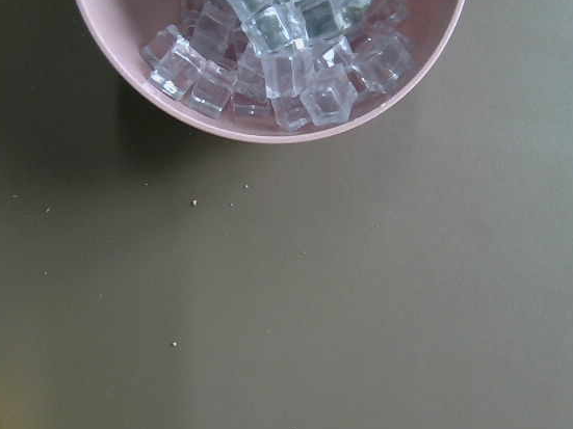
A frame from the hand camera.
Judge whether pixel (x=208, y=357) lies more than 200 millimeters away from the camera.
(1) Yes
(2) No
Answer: 1
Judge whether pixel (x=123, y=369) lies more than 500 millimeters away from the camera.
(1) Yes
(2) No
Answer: 2
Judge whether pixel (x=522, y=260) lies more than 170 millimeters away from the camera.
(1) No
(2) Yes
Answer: 2
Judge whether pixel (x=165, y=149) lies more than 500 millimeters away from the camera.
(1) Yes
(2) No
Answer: 2
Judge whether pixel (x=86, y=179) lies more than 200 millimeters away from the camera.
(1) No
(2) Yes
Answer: 2
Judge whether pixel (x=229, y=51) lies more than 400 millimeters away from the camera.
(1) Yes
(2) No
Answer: 2
